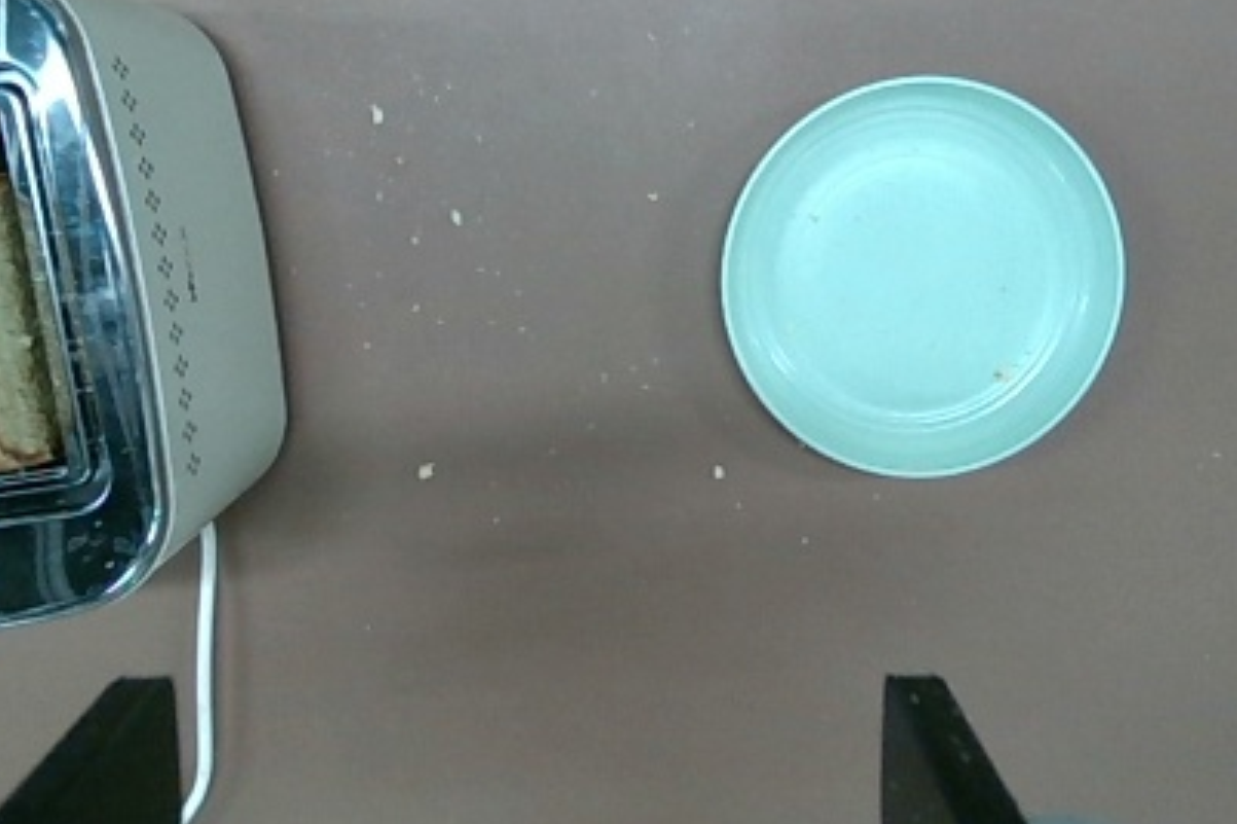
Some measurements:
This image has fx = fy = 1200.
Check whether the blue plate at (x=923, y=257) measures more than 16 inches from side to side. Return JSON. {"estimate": false}
